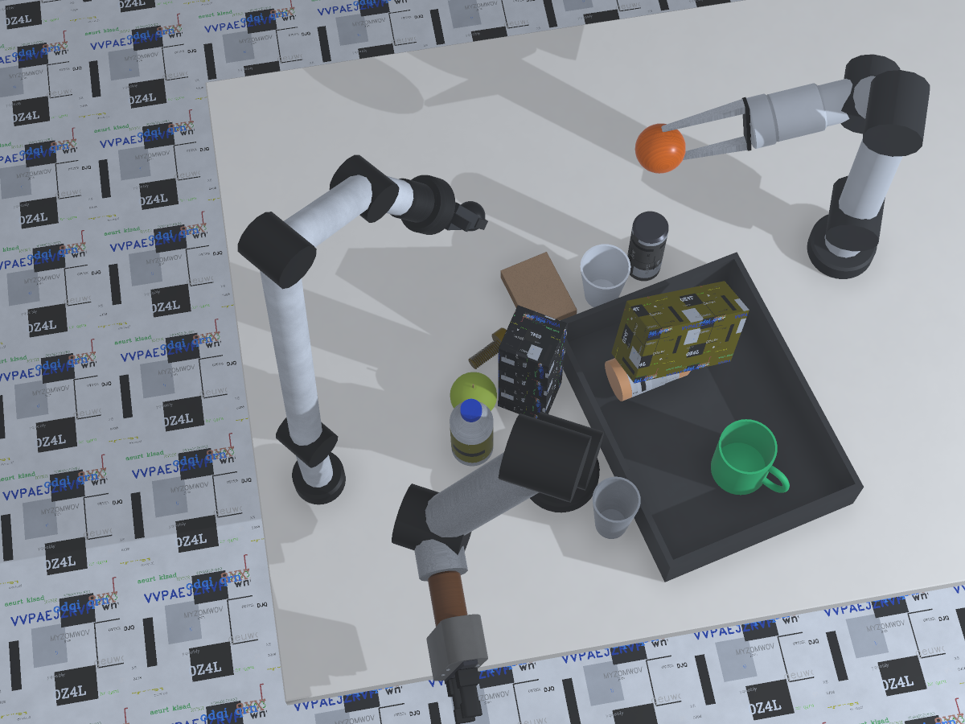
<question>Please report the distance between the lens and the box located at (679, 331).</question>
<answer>~2.2 metres.</answer>
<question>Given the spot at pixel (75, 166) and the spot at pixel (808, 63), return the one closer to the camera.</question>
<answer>The spot at pixel (808, 63).</answer>
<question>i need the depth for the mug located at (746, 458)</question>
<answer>~2.3 metres.</answer>
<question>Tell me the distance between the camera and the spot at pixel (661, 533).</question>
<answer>~2.3 metres.</answer>
